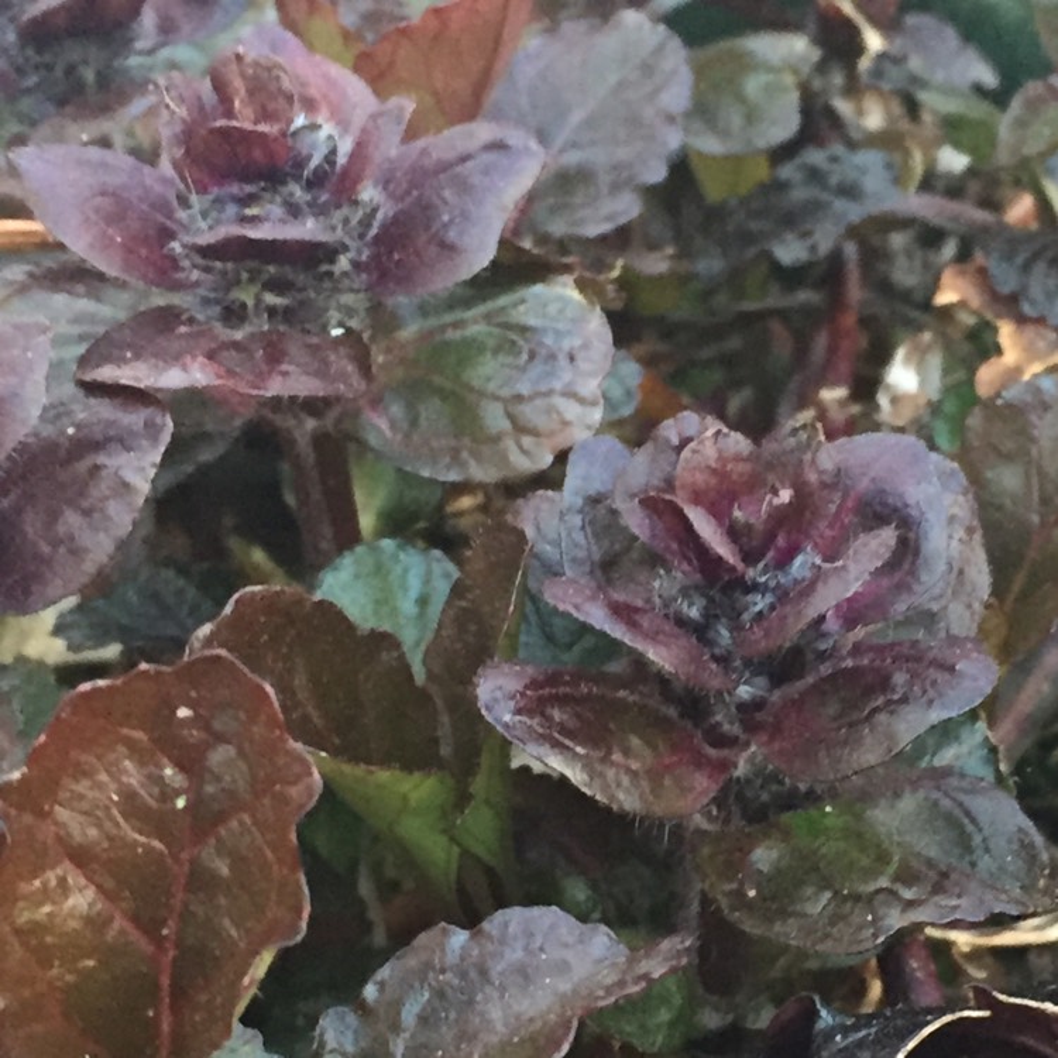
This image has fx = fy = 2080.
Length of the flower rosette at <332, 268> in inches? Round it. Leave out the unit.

2

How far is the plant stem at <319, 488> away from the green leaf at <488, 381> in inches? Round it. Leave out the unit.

1

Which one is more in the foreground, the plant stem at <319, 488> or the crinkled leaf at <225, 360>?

crinkled leaf

